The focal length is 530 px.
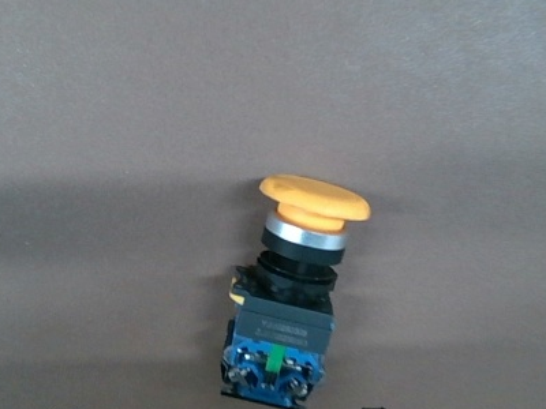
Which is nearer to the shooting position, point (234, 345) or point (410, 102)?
point (234, 345)

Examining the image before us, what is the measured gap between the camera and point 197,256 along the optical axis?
0.208 meters

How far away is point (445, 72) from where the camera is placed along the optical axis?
20.0cm

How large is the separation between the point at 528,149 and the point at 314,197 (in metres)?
0.091

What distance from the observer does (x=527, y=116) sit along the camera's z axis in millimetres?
202

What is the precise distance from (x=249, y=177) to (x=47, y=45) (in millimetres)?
90

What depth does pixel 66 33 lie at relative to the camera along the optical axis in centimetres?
19.5

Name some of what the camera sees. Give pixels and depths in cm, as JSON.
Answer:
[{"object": "yellow-capped button", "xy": [287, 304], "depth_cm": 17.8}]

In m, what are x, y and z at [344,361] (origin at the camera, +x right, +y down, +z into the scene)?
(0.029, 0.065, 0.216)

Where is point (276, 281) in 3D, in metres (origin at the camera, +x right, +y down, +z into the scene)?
(0.001, 0.026, 0.179)

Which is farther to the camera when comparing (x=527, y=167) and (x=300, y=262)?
(x=527, y=167)

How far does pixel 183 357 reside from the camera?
214 mm

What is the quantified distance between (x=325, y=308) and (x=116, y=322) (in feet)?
0.287

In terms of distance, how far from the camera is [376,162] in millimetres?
204

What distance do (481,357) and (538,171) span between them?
7.8cm

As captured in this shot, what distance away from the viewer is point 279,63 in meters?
0.198

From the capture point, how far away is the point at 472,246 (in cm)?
21.0
